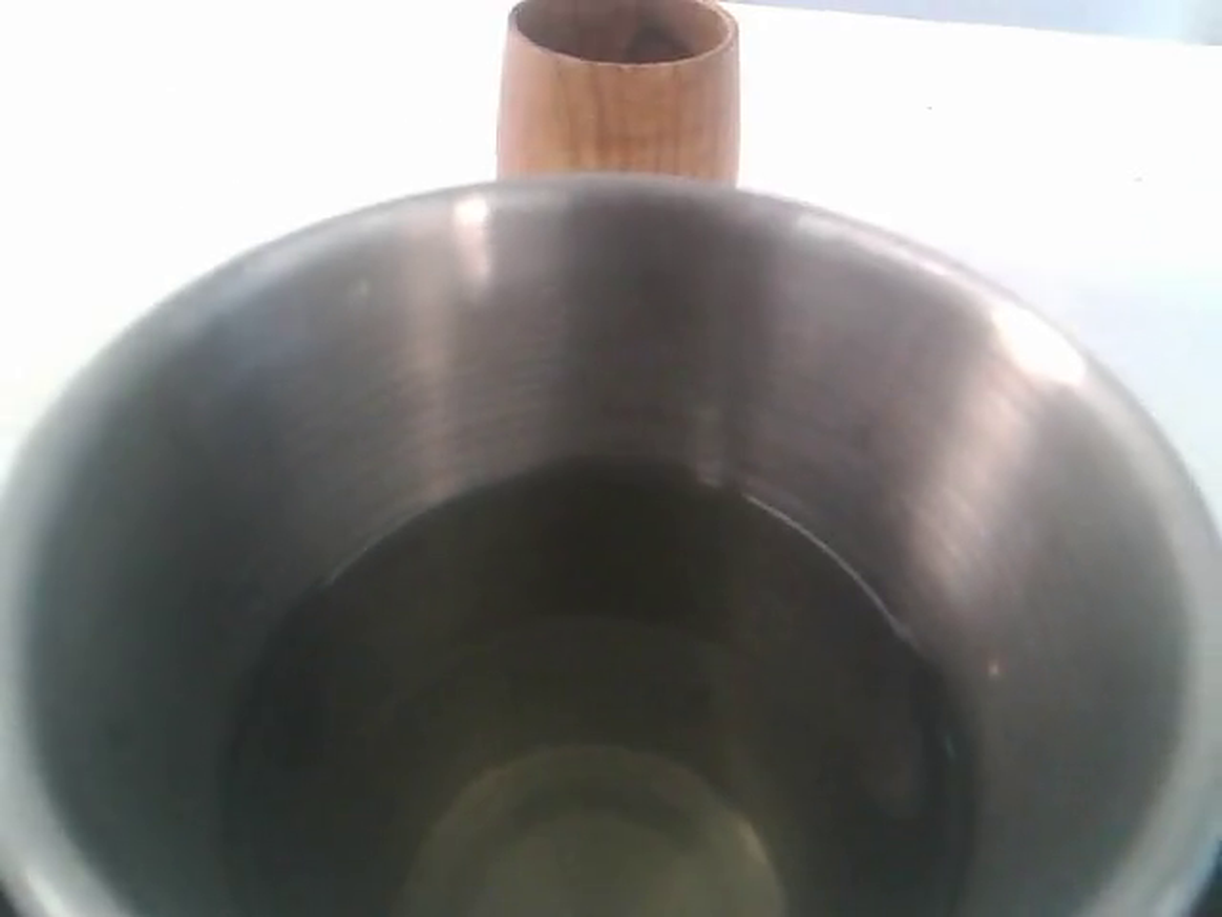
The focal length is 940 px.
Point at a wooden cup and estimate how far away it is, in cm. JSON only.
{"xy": [613, 85], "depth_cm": 26.6}
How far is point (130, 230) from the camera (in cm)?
32.0
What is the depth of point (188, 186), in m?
0.346
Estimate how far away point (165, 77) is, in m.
0.412
